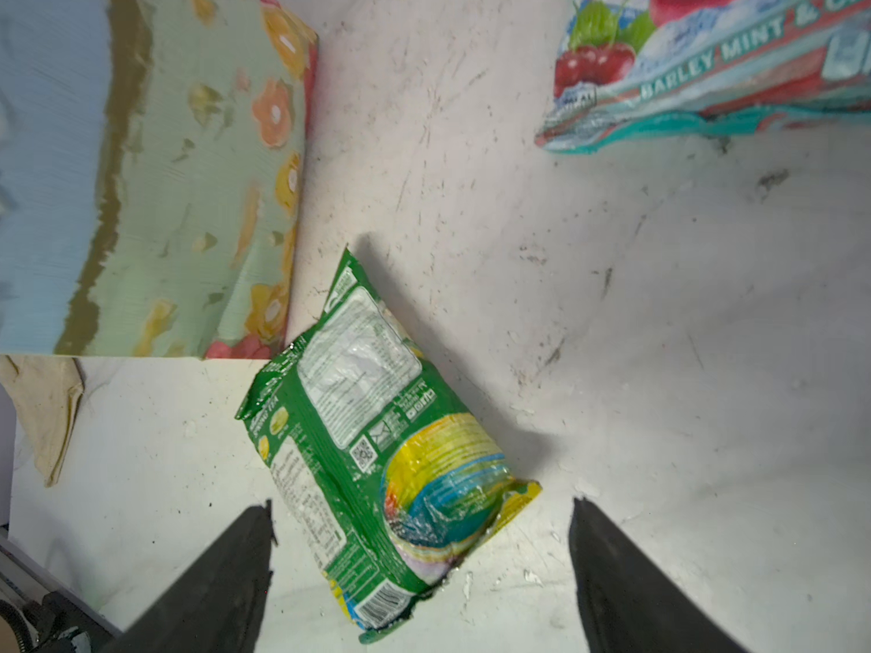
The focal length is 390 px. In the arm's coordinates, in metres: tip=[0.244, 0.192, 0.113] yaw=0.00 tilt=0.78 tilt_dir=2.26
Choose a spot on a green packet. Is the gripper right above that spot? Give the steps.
Green packet: at (396, 483)
Spot straight below the gripper: (529, 444)
Error right in the image: about -0.049 m
Error up in the image: about -0.015 m
Image right, in the arm's axes = (cos(yaw), sin(yaw)) = (cos(0.00), sin(0.00)) = (1.000, 0.000)
Image up, in the arm's axes = (-sin(yaw), cos(yaw)) = (0.000, 1.000)
Move = error right * image right + error up * image up = -0.049 * (1.000, 0.000) + (-0.015) * (0.000, 1.000) = (-0.049, -0.015) m
Target = tip + move = (0.244, 0.192) + (-0.049, -0.015) = (0.195, 0.177) m
Length of the move = sqrt((-0.049)^2 + (-0.015)^2) = 0.051 m
Lined up (within 0.02 m)? 0.051 >= 0.02, so no
